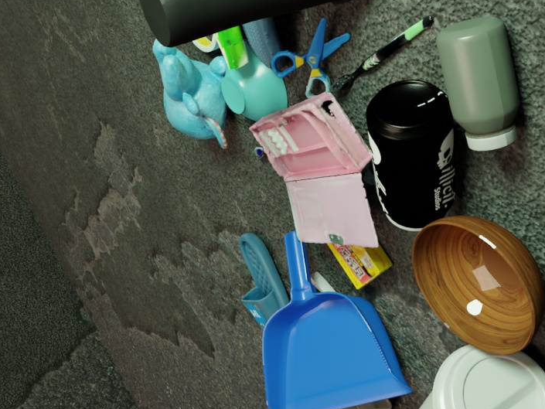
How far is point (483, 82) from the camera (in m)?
0.591
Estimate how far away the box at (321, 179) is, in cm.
84.5
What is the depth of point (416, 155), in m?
0.660
